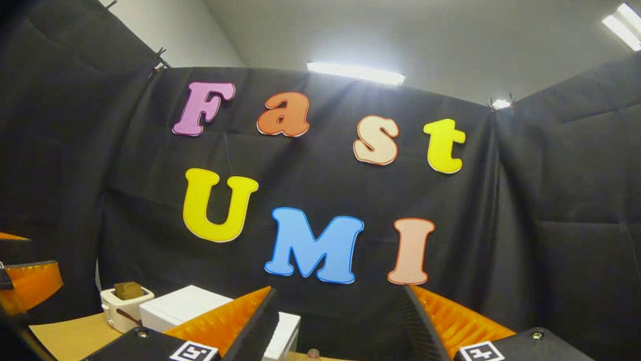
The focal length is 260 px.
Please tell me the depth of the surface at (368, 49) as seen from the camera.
I'd say 2.347m.
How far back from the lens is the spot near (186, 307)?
0.592m from the camera.
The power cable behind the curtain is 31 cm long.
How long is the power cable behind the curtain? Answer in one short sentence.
The power cable behind the curtain is 31 cm long.
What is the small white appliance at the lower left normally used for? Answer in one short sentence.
It is normally used for browning slices of bread.
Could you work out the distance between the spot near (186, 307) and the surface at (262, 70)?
Just about 1.152m.
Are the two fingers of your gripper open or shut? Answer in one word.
Open
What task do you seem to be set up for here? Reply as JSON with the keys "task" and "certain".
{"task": "handling bread at a toaster", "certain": false}
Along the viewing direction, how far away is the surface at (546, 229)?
About 0.531m.
